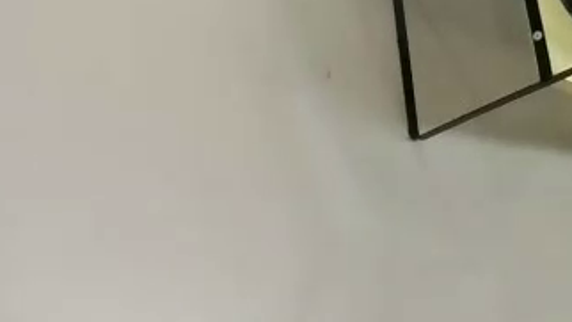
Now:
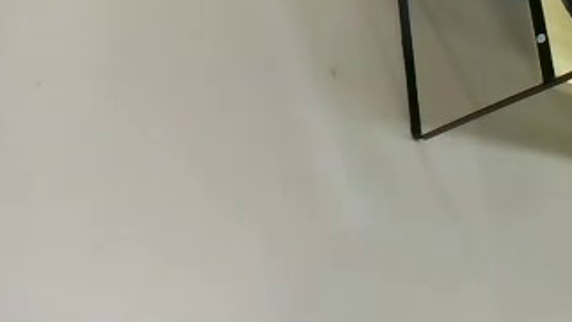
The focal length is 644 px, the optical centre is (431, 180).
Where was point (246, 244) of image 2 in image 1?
[242, 251]
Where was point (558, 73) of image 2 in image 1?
[556, 71]
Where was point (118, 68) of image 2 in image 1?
[109, 76]
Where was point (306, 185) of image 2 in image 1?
[303, 189]
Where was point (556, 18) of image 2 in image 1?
[553, 14]
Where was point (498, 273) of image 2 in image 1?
[500, 272]
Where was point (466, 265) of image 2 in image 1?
[467, 266]
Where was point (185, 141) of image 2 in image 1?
[179, 148]
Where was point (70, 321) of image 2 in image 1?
out of view
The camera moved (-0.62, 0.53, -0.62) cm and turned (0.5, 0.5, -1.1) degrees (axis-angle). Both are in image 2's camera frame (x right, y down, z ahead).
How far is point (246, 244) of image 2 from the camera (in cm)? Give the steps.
In image 1: (242, 251)
Lens distortion: too large to triangulate
Depth by eye: about 44.6 cm
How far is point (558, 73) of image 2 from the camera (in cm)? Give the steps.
In image 1: (556, 71)
Lens distortion: small
Without the rotation = (556, 71) rotated by (-0.5, -0.5, 1.1) degrees = (552, 79)
Shift in x = 552 - 558 = -6 px, too small to triangulate
Depth by eye: about 49.0 cm
